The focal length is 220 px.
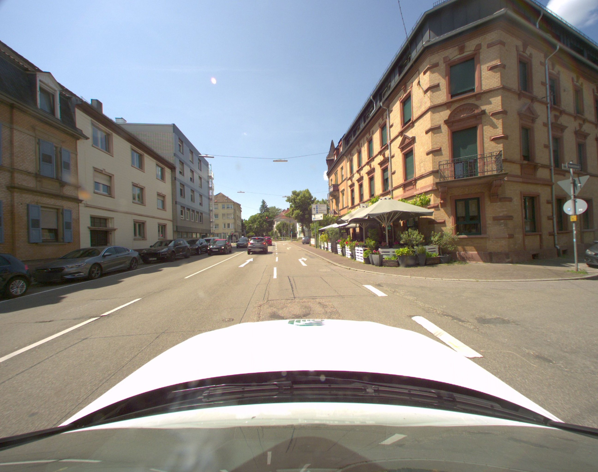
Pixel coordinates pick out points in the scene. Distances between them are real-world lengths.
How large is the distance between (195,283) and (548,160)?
716 inches

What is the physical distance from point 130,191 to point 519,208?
25592mm

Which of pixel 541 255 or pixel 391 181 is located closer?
pixel 541 255

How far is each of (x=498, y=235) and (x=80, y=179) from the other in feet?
75.5

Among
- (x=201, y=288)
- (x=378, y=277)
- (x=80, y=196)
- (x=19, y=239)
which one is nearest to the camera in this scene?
(x=201, y=288)

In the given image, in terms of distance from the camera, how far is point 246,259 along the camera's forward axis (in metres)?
15.6

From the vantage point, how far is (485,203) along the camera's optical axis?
35.0 ft

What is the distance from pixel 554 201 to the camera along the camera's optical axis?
12206mm

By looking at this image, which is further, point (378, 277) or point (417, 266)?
point (417, 266)

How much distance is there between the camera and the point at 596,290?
226 inches

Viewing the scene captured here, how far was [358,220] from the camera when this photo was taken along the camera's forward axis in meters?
14.7

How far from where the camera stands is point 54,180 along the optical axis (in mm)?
11855

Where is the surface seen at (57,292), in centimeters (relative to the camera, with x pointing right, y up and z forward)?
(-790, -182, 718)

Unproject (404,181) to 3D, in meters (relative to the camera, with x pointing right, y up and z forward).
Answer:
(6.56, 3.39, 14.45)

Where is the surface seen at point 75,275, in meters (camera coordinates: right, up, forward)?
(-9.12, -1.59, 8.97)

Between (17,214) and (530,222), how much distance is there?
24.9m

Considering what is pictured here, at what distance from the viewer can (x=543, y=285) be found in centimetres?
651

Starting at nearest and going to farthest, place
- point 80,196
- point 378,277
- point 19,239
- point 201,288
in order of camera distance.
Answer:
point 201,288
point 378,277
point 19,239
point 80,196

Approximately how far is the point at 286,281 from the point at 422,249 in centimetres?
701

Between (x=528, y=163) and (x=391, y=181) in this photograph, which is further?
(x=391, y=181)

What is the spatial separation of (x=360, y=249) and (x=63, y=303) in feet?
39.5

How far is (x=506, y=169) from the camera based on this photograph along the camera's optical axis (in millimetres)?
10435

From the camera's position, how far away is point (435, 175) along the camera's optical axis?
11.8 metres
